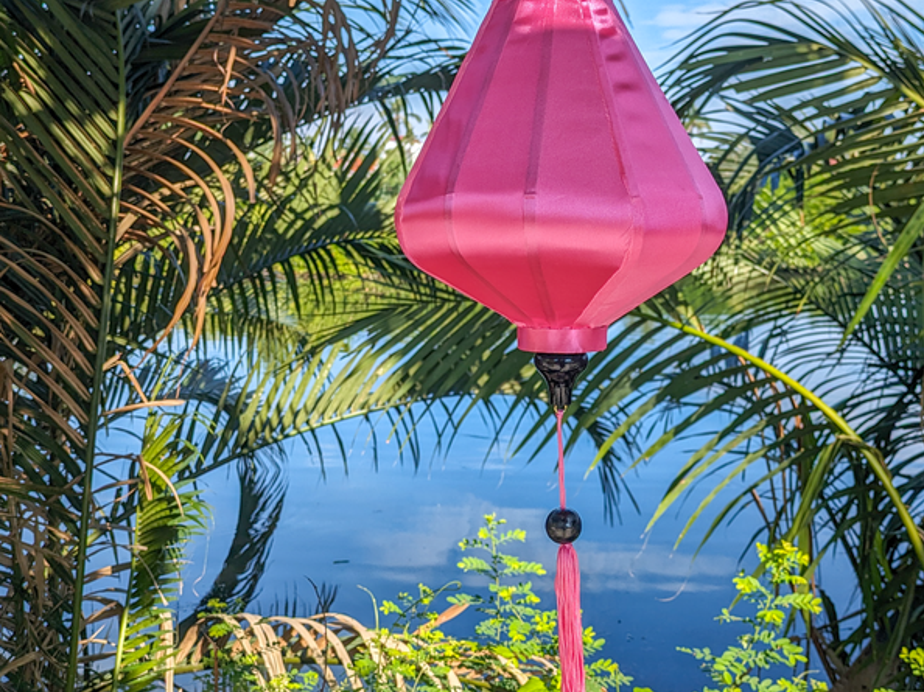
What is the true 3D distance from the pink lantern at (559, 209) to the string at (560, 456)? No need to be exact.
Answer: About 25cm.
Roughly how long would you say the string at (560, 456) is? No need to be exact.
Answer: About 9cm.
